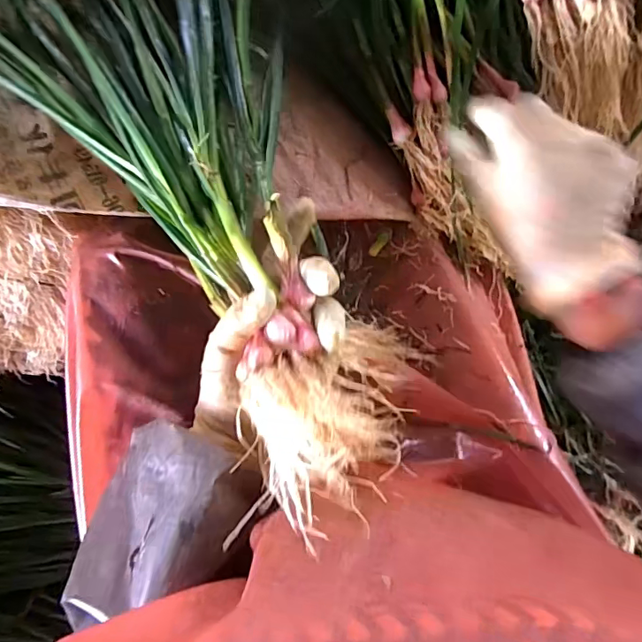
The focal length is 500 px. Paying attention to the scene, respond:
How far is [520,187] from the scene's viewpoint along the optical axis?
0.986 ft

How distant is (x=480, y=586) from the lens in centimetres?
22.5

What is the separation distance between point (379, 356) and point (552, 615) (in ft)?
0.504

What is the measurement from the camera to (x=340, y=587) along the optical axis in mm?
227

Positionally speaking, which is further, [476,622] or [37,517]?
[37,517]

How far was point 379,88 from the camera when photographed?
1.373 feet

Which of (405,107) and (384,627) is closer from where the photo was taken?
(384,627)

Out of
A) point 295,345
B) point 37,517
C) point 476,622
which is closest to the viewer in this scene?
point 476,622

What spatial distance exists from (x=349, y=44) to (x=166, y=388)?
316mm

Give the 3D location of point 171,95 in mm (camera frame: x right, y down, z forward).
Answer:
(-103, -156, 332)

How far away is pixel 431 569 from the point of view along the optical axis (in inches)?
9.24

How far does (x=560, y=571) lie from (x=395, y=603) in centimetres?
7.8

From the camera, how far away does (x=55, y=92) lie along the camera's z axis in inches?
13.08

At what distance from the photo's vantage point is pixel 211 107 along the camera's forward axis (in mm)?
334

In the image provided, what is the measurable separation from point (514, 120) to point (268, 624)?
0.956 feet

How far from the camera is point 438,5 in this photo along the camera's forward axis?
376 mm

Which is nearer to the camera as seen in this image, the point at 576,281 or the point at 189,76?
the point at 576,281

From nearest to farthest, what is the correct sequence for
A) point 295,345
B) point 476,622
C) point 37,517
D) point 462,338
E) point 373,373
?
point 476,622, point 295,345, point 373,373, point 462,338, point 37,517

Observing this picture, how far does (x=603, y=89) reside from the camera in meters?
0.401

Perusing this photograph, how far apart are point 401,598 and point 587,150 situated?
25.1 centimetres

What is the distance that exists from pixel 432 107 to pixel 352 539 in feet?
1.056

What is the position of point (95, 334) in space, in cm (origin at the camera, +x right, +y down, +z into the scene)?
(-16.7, 0.9, 36.3)

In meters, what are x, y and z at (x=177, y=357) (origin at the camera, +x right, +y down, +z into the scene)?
(-0.109, 0.027, 0.375)
